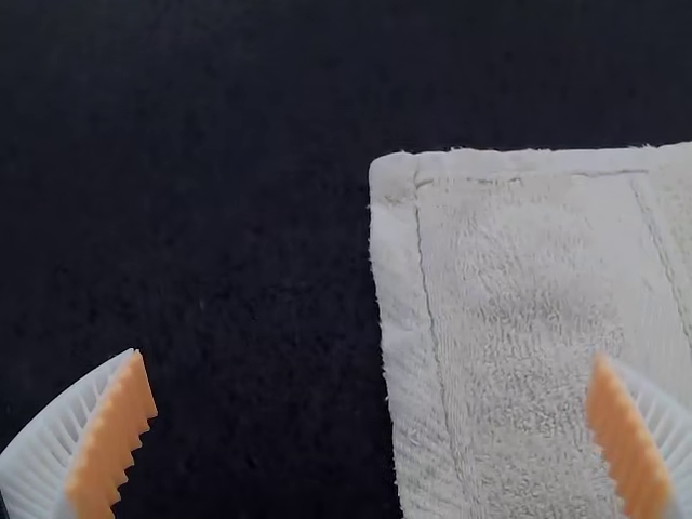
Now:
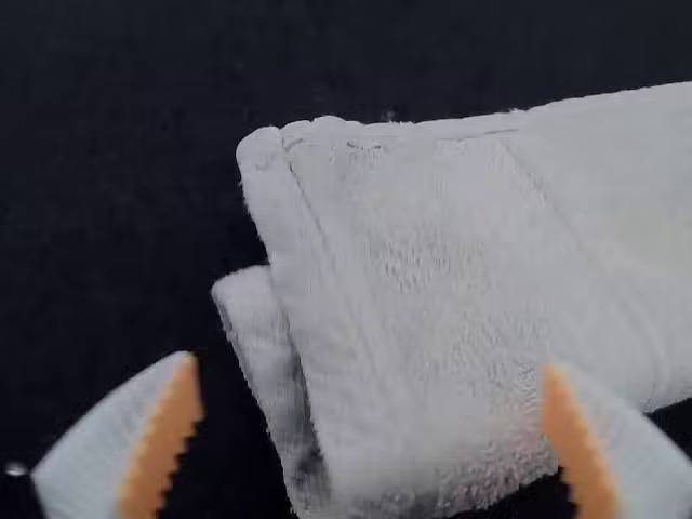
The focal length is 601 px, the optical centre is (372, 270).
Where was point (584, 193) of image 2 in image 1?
out of view
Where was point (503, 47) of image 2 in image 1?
out of view
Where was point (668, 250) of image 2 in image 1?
out of view
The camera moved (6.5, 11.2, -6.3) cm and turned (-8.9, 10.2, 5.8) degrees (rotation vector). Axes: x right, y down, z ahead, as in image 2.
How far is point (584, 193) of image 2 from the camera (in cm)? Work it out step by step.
Same point in image 1: out of view, so can't triangulate
Depth by eye ≈ 15.5 cm
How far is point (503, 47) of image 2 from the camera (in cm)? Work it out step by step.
Same point in image 1: out of view, so can't triangulate
Depth by eye ≈ 20.7 cm
